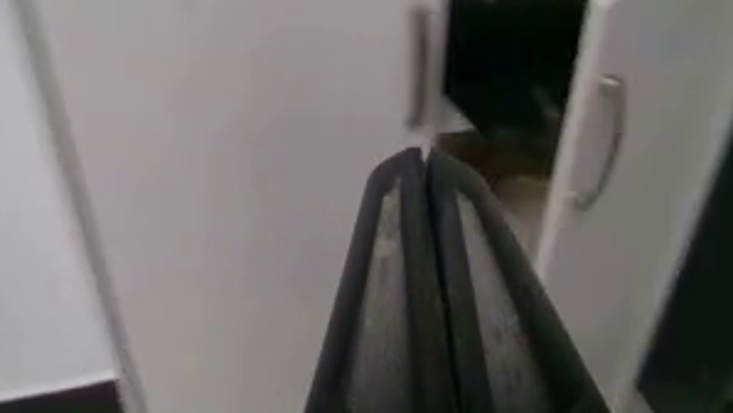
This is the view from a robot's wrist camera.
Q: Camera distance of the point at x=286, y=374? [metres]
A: 0.639 metres.
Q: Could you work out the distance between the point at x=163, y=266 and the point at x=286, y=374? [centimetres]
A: 16.5 centimetres.
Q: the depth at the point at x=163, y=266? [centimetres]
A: 52.2 centimetres.
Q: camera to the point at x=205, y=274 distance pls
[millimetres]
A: 538 millimetres.
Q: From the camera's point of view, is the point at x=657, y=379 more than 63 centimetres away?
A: Yes.
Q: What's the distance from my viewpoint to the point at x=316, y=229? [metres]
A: 0.545 metres.
